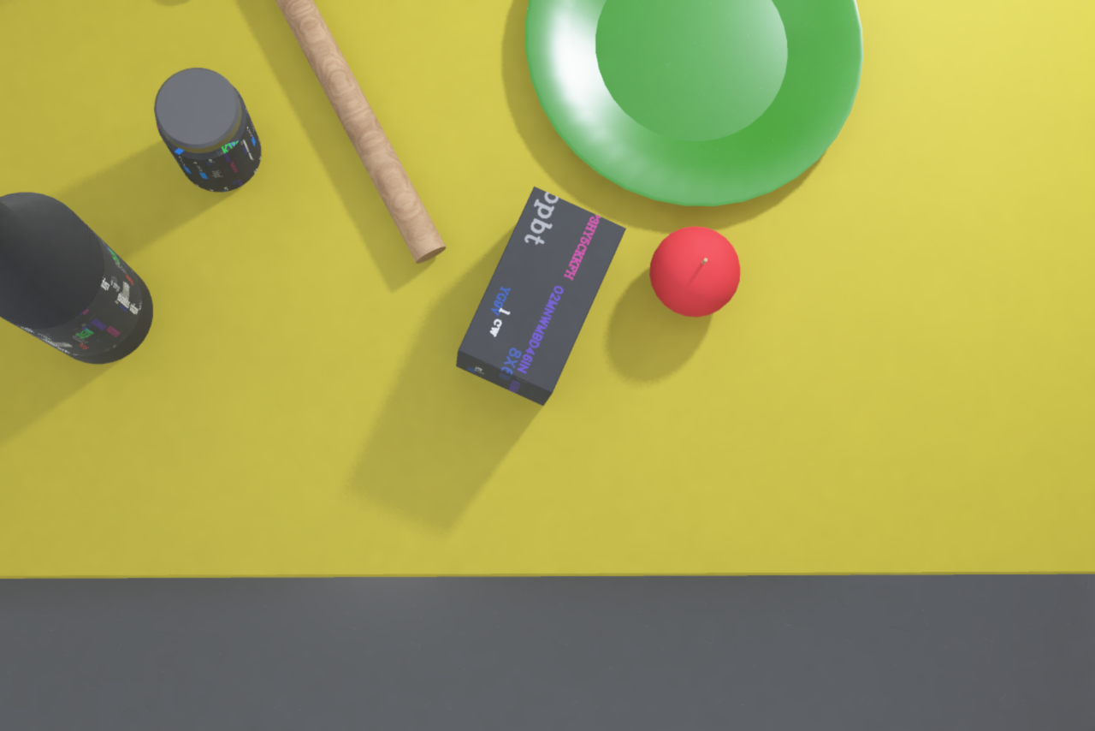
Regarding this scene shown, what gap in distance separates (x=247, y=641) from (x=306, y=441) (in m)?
0.758

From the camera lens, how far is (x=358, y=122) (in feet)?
3.281

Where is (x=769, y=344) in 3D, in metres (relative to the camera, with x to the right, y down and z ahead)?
(0.166, -0.016, 1.028)

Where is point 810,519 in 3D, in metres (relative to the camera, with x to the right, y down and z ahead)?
(0.193, 0.113, 1.012)

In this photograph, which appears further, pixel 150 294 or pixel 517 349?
pixel 150 294

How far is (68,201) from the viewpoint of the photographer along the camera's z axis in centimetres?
100.0

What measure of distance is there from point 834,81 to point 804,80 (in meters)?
0.022

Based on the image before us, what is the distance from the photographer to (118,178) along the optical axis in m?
1.006

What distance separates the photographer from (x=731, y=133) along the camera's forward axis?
1.045 metres

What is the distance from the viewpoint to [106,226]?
100.0cm

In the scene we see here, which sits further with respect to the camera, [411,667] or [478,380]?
[411,667]

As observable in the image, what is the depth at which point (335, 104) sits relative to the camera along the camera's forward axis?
1006 mm

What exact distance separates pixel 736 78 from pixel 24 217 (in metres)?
0.539

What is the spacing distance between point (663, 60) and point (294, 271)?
0.321 metres

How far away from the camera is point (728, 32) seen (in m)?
1.056

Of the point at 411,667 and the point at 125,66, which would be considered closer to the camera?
the point at 125,66

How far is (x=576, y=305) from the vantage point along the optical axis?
0.942m
